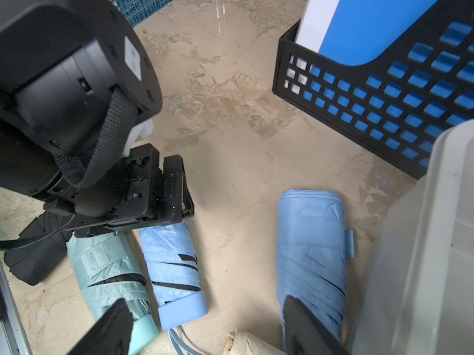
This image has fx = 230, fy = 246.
What forward advance puts the fingertips level with the light blue umbrella at 170,263?
1: 8 cm
2: 3 cm
3: 13 cm
4: 5 cm
=> 3
hmm, the light blue umbrella at 170,263... left of my hand or right?
1: left
2: right
=> 1
